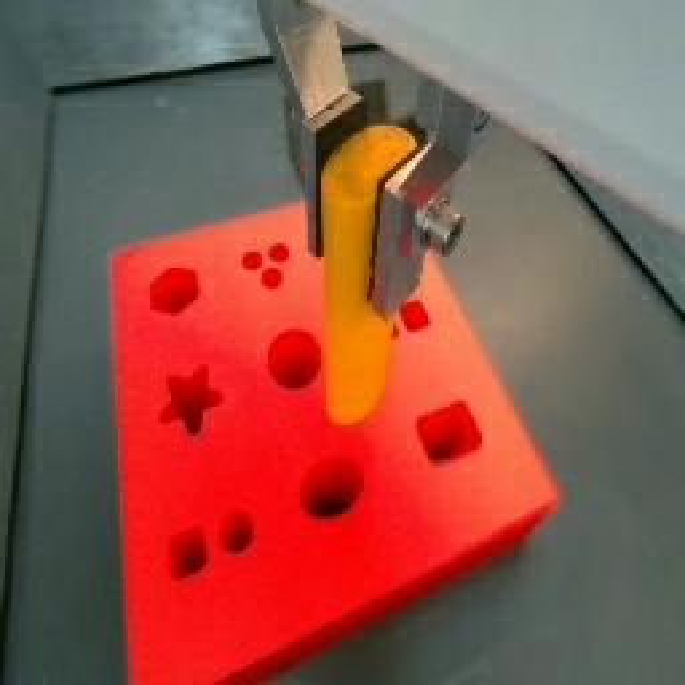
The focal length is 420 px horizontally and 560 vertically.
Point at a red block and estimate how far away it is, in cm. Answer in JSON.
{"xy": [263, 531], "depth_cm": 21.8}
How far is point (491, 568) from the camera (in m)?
0.26
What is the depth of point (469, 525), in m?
0.23
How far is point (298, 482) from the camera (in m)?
0.23
